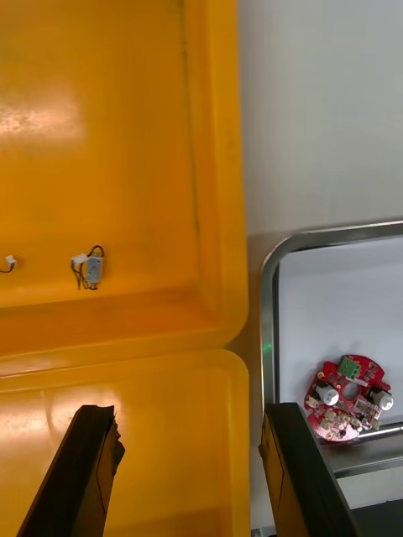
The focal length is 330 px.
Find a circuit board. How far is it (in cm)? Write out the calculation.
Location: (352, 396)
Edges: (310, 412), (382, 382)
Size in pixels = sqrt((382 - 310)**2 + (412 - 382)**2) = 78 px
Actual size ~ 8.0 cm
Depth = focal length * actual size / size in pixels = 330 * 8.0 / 78 = 33.8 cm
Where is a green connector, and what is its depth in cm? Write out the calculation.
Location: (348, 367)
Edges: (346, 376), (353, 360)
Size in pixels = sqrt((353 - 346)**2 + (376 - 360)**2) = 17 px
Actual size ~ 1.6 cm
Depth = focal length * actual size / size in pixels = 330 * 1.6 / 17 = 31.1 cm
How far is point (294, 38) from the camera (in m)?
0.233
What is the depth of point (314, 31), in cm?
23.4
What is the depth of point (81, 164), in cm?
24.0
